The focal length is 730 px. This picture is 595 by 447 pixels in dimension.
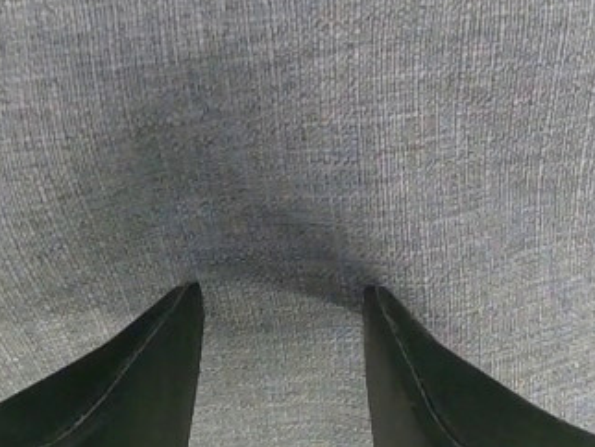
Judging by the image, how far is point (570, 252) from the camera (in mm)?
151

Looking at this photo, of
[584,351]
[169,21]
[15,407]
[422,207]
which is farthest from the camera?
[584,351]

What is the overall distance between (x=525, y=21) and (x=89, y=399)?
9.4 cm

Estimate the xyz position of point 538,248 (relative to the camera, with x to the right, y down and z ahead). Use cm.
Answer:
(5.0, 0.5, 15.0)

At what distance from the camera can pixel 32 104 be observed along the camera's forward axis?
12.8 centimetres

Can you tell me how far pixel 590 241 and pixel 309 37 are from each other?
73mm

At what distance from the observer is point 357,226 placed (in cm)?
14.5

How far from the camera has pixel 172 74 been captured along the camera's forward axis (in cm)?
12.7

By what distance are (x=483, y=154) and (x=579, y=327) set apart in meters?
0.052

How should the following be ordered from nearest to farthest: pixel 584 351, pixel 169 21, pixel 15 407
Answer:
pixel 15 407, pixel 169 21, pixel 584 351

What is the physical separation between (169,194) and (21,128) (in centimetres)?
2.9

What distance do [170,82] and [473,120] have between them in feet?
0.184

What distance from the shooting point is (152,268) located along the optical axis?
0.147 meters

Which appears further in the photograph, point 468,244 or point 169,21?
point 468,244

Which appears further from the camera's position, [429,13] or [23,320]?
[23,320]

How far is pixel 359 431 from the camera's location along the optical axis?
0.173 meters

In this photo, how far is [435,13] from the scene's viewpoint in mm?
124

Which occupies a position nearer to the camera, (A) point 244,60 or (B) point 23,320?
(A) point 244,60

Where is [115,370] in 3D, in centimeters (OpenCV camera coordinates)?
(-2.5, 2.0, 9.9)

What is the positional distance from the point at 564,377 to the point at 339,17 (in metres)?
0.102

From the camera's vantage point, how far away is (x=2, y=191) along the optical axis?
0.136m

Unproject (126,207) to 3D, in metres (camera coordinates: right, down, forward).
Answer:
(-0.033, -0.003, 0.140)

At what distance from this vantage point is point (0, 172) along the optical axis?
0.440ft
